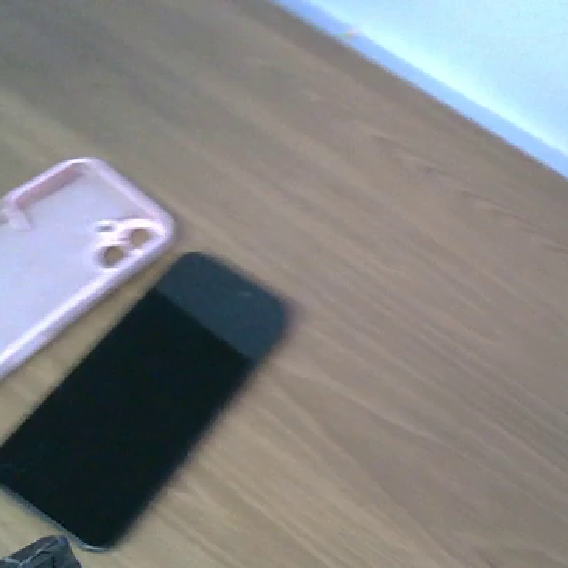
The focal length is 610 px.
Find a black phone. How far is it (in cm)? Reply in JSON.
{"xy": [98, 448], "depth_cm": 27.2}
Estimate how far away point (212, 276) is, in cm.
31.7
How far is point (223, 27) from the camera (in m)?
0.415
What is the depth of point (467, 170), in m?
0.389
